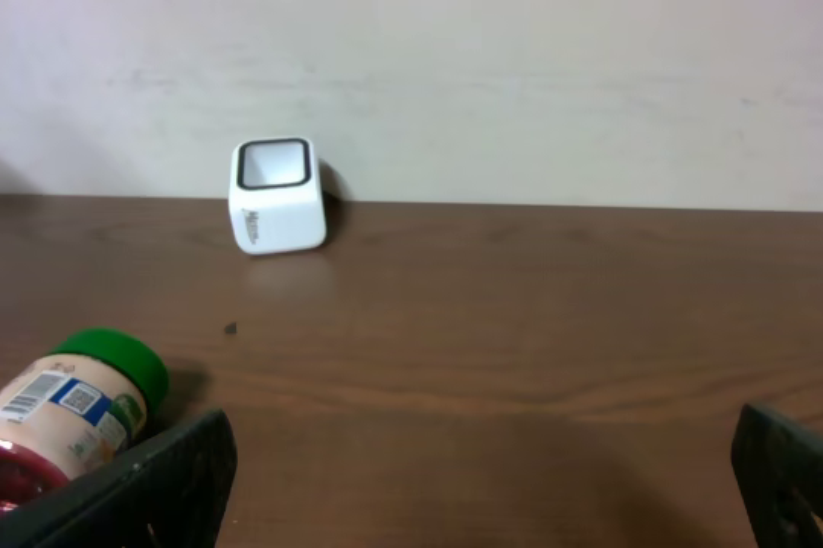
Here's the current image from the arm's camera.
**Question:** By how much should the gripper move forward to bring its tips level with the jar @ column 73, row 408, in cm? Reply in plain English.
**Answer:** Depth-wise, along the approach, the jar @ column 73, row 408 lies in front of the fingers by 12.0 centimetres.

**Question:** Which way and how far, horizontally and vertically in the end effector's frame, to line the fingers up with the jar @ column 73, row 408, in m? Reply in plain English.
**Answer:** The alignment correction needed for the jar @ column 73, row 408 in the gripper's own frame is 0.201 metres to the left and 0.092 metres down.

